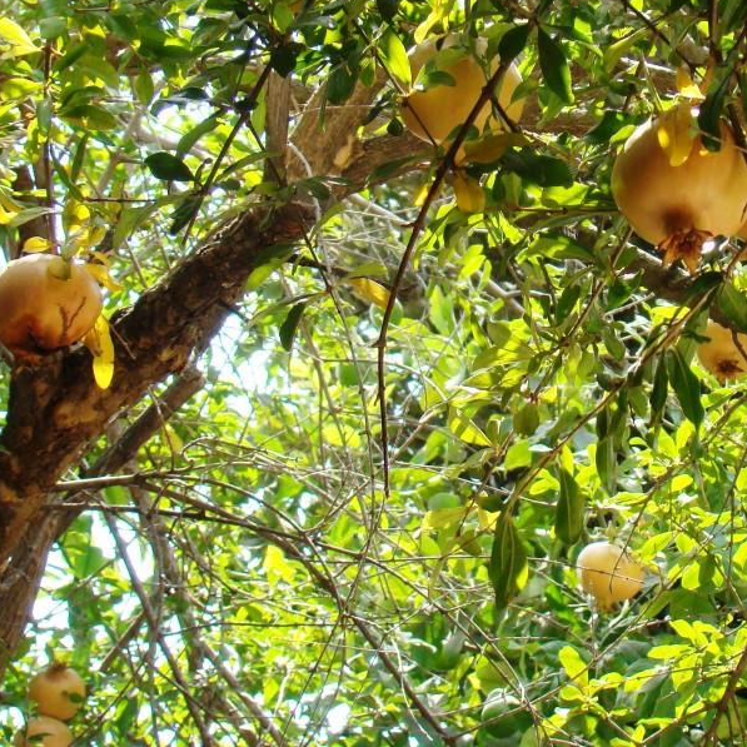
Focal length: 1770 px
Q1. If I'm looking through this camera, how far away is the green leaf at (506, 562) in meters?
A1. about 1.030 metres

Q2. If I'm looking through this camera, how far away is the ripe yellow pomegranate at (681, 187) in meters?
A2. about 1.054 metres

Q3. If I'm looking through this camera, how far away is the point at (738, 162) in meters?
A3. about 1.087 metres

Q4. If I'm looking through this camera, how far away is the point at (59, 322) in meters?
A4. about 1.328 metres

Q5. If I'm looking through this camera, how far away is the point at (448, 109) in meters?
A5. about 1.150 metres

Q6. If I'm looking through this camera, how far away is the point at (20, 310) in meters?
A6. about 1.323 metres

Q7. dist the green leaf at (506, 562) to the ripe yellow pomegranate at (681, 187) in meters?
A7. about 0.244 metres

